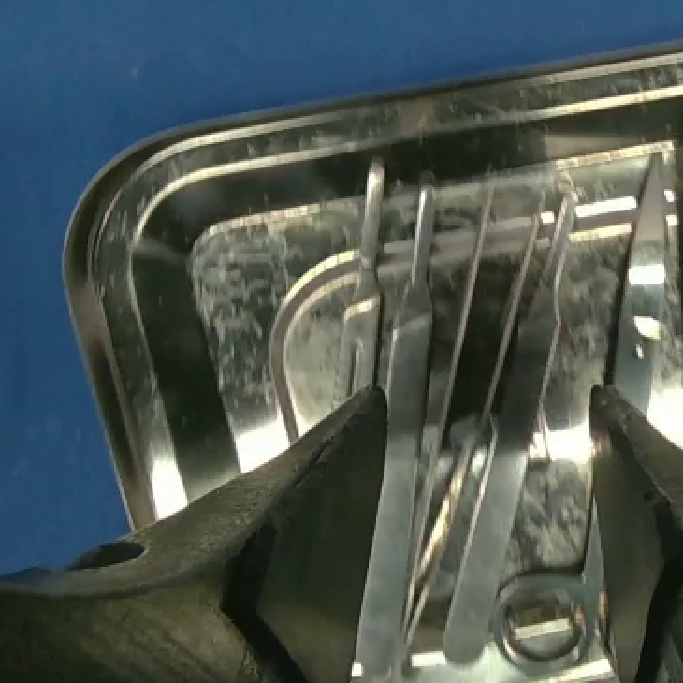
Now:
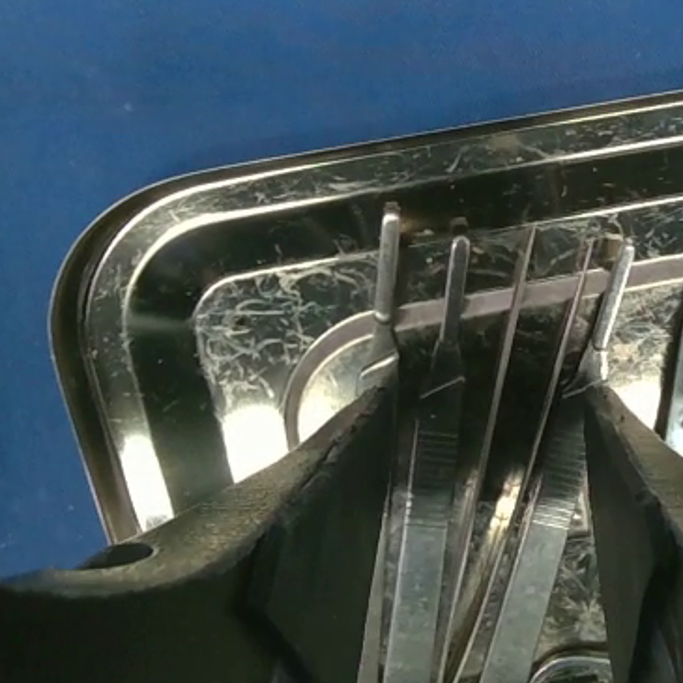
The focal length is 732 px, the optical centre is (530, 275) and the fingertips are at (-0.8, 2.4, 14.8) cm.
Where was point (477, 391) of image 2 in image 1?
[443, 326]
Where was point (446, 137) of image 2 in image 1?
[414, 96]
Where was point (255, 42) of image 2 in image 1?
[247, 13]
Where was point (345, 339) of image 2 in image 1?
[326, 279]
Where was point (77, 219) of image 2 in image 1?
[87, 170]
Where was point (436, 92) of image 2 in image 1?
[405, 57]
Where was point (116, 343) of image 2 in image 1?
[123, 284]
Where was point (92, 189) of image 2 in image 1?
[101, 144]
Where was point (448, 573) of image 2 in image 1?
[419, 496]
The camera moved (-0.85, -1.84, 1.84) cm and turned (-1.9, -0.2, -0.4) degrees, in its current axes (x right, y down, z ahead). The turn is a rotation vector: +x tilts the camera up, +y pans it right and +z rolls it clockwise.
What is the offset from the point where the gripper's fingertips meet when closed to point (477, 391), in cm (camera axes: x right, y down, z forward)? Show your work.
Match in image 1: (443, 326)
Lens distortion: small
Without the rotation = (443, 326) rotated by (1.9, 0.2, 0.4) degrees = (445, 301)
Parallax in y = 301 − 391 = -90 px
Pixels from centre = 301 − 275 = 26 px
Depth = (focal length × move down − pixels from centre × move ahead) ÷ parallax = (732 × (-1.84) − 26 × 1.84) ÷ (-90) = (-1346.88 − 47.84) ÷ (-90) = -1394.72 ÷ (-90) = 15.5 cm
Right of the camera = (x − centre x) × depth ÷ focal length = (477 − 530) × 15.5 ÷ 732 = -1.1 cm
Down from the camera = (y − centre y) × depth ÷ focal length = (391 − 275) × 15.5 ÷ 732 = 2.5 cm
Offset = (right, down, depth) − fingertips = (-1.1, 2.5, 15.5) − (-0.8, 2.4, 14.8) = (-0.3, 0.1, 0.7) cm
Between the fingers? maybe
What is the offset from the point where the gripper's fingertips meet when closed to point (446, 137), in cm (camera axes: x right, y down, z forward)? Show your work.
Match in image 1: (414, 96)
Lens distortion: small
Without the rotation = (414, 96) rotated by (1.9, 0.2, 0.4) degrees = (417, 69)
Parallax in y = 69 − 137 = -68 px
Pixels from centre = 69 − 275 = -206 px
Depth = (focal length × move down − pixels from centre × move ahead) ÷ parallax = (732 × (-1.84) − (-206) × 1.84) ÷ (-68) = (-1346.88 − (-379.04)) ÷ (-68) = -967.84 ÷ (-68) = 14.2 cm
Right of the camera = (x − centre x) × depth ÷ focal length = (446 − 530) × 14.2 ÷ 732 = -1.6 cm
Down from the camera = (y − centre y) × depth ÷ focal length = (137 − 275) × 14.2 ÷ 732 = -2.7 cm
Offset = (right, down, depth) − fingertips = (-1.6, -2.7, 14.2) − (-0.8, 2.4, 14.8) = (-0.8, -5.1, -0.6) cm
Between the fingers? no
